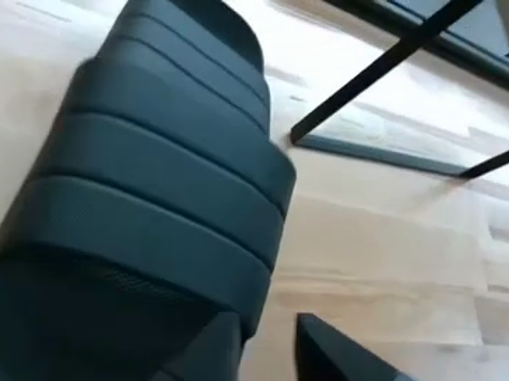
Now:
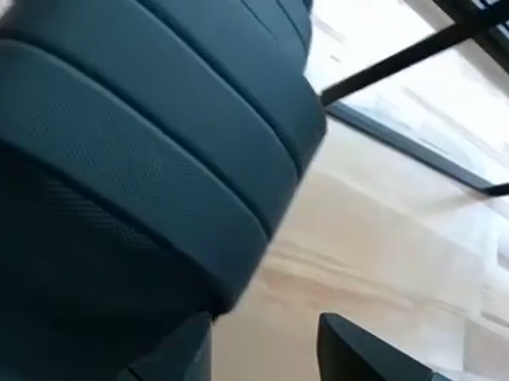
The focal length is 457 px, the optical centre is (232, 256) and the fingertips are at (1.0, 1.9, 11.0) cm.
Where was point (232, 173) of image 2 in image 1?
[230, 229]
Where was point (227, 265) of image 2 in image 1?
[241, 299]
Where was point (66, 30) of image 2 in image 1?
[85, 159]
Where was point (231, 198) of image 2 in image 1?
[234, 247]
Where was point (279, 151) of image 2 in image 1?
[262, 202]
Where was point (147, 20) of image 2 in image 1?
[142, 135]
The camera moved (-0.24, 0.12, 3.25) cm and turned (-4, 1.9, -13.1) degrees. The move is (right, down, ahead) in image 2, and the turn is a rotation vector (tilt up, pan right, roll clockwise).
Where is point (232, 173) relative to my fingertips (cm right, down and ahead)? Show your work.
Match in image 1: (230, 229)
Lens distortion: small
Corrected for the turn = (230, 229) rotated by (4, -1.9, 13.1) degrees = (225, 196)
Parallax in y = 196 − 173 = 23 px
Pixels from centre = 196 − 256 = -60 px
Depth = (focal length × move down − pixels from centre × move ahead) ÷ parallax = (457 × 0.12 − (-60) × 3.25) ÷ 23 = (54.84 − (-195)) ÷ 23 = 249.84 ÷ 23 = 10.9 cm
Right of the camera = (x − centre x) × depth ÷ focal length = (232 − 232) × 10.9 ÷ 457 = 0.0 cm
Down from the camera = (y − centre y) × depth ÷ focal length = (173 − 256) × 10.9 ÷ 457 = -2.0 cm
From the fingertips = (right, down, depth) − fingertips = (0.0, -2.0, 10.9) − (1.0, 1.9, 11.0) = (-1.0, -3.9, -0.1) cm
Would the fingertips close on that exact spot? no
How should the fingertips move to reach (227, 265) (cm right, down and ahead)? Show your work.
Match in image 1: (241, 299)
Lens distortion: small
Corrected for the turn = (241, 299) rotated by (4, -1.9, 13.1) degrees = (220, 266)
Parallax in x = 220 − 227 = -7 px, too small to triangulate
Depth by eye ≈ 11.9 cm
Right of the camera = (x − centre x) × depth ÷ focal length = (227 − 232) × 11.9 ÷ 457 = -0.1 cm
Down from the camera = (y − centre y) × depth ÷ focal length = (265 − 256) × 11.9 ÷ 457 = 0.2 cm
From the fingertips = (right, down, depth) − fingertips = (-0.1, 0.2, 11.9) − (1.0, 1.9, 11.0) = (-1.1, -1.7, 0.9) cm
Would the fingertips close on that exact spot? maybe
